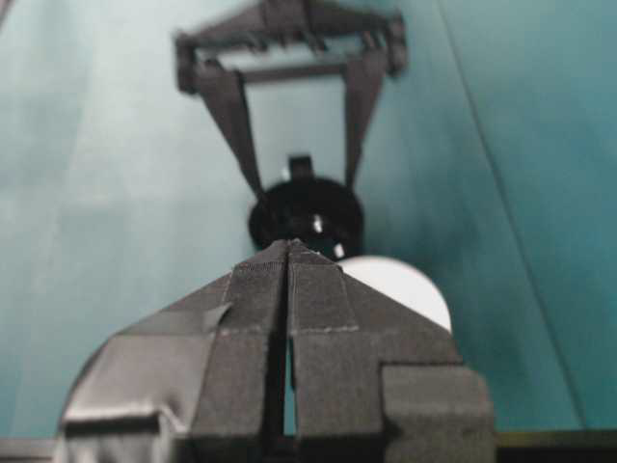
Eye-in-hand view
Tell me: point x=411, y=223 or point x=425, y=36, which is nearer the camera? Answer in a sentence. Point x=411, y=223 is nearer.
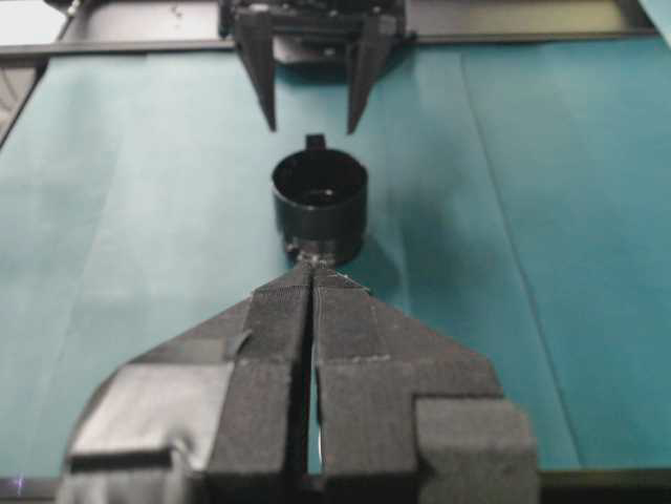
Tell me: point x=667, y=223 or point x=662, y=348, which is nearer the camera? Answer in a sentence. Point x=662, y=348 is nearer.
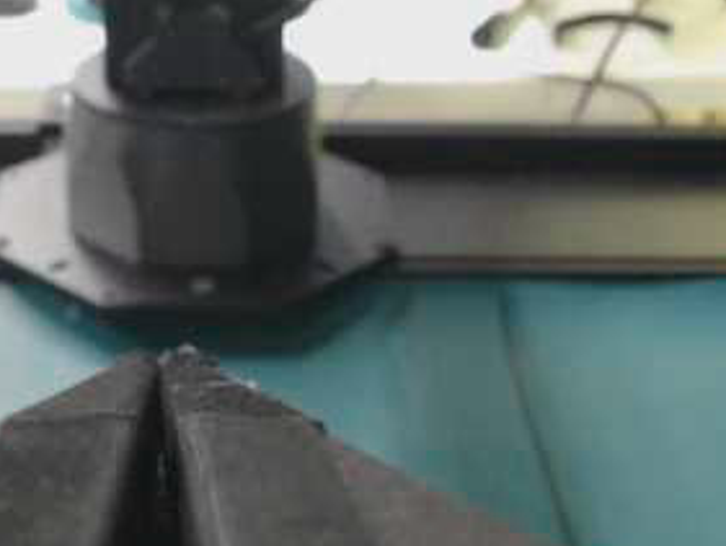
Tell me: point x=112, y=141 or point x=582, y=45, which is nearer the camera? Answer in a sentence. Point x=112, y=141 is nearer.
